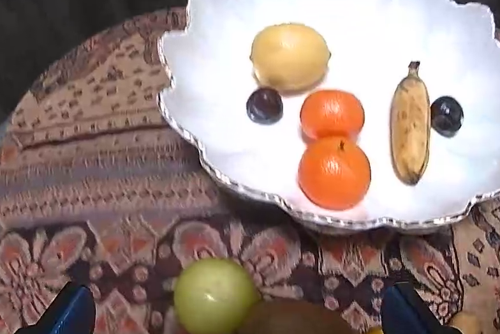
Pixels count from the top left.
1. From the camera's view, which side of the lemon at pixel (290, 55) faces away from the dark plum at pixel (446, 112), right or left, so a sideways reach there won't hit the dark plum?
Left
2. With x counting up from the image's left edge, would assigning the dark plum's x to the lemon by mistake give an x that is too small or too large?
Too large
